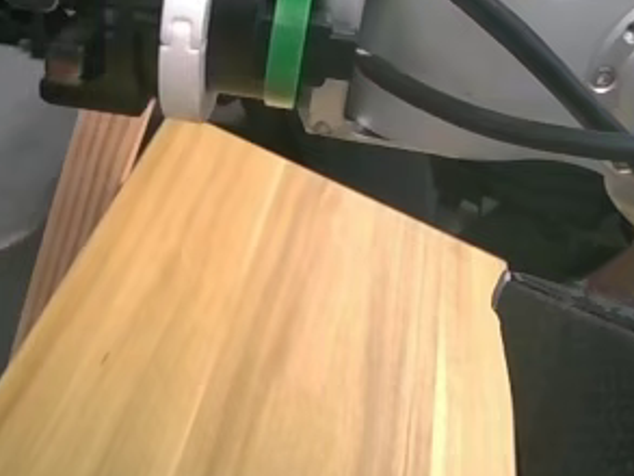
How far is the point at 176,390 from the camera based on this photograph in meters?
0.444

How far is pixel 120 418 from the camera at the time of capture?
0.417m

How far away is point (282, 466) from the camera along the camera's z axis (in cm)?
43.0

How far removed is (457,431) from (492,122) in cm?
29.2

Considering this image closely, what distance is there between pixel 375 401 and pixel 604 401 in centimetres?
38.9

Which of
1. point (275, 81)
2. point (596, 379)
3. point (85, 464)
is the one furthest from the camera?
point (85, 464)

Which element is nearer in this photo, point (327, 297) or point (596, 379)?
point (596, 379)

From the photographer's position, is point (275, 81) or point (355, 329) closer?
point (275, 81)

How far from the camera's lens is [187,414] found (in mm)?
434

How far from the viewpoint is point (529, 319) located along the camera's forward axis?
109 mm

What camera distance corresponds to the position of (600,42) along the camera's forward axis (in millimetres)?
221

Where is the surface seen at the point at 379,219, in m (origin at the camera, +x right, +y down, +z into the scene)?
(0.041, -0.012, 0.600)

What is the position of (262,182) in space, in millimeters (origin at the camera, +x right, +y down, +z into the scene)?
(-39, -39, 609)

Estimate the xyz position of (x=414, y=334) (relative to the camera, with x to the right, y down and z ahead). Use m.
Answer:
(0.055, 0.056, 0.517)

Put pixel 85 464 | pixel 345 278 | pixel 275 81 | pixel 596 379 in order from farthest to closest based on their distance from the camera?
pixel 345 278
pixel 85 464
pixel 275 81
pixel 596 379

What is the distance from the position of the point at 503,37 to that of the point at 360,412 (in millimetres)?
303

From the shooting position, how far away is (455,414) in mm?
481

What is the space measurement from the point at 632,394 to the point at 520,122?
0.135 meters

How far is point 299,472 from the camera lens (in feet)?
1.409

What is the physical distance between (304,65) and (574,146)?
2.61 inches

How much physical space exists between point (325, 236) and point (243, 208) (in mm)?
59

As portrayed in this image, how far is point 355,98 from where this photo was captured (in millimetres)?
224
